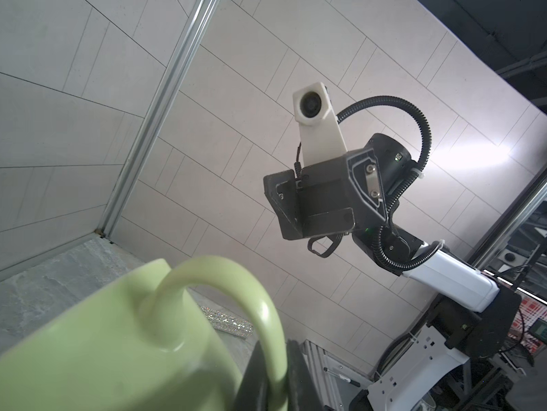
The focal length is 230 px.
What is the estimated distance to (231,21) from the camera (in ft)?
1.955

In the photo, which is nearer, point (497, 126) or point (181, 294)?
point (181, 294)

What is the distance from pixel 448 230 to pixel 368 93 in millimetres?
465

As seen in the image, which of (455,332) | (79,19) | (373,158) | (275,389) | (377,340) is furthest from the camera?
(377,340)

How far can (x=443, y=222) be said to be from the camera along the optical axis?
697 millimetres

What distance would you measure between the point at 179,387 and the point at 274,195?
144mm

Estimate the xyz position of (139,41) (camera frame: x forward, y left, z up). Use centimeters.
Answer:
(46.1, 25.9, 29.5)

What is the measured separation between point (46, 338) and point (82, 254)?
2.026ft

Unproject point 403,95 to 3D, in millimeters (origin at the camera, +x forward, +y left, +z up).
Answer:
(631, -356, 279)

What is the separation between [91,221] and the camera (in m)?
0.612

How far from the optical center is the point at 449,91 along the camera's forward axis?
63.0 centimetres

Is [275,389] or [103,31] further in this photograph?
[103,31]

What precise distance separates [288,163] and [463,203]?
0.544 metres

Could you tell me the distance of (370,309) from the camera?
29.51 inches

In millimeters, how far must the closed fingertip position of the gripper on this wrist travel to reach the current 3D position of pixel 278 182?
139

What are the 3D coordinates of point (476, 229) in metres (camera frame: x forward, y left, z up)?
(0.702, -0.635, -0.073)

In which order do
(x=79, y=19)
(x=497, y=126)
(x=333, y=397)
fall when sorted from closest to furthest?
(x=79, y=19) < (x=333, y=397) < (x=497, y=126)

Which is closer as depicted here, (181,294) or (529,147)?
(181,294)

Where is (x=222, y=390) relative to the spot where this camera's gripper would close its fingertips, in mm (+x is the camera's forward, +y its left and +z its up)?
(0, 23, -18)

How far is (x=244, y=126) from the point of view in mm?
642

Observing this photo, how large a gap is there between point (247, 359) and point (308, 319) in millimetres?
269

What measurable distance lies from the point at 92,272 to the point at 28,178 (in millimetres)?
222

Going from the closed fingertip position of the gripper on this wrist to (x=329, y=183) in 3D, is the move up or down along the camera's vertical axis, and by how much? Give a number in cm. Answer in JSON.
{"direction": "up", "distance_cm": 7.5}

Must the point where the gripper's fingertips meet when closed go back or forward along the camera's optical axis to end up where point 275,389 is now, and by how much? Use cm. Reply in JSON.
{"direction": "back", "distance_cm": 2.6}

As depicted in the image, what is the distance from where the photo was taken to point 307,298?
73.8cm

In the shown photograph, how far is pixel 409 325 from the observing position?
0.763 meters

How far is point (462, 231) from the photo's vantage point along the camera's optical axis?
0.703 metres
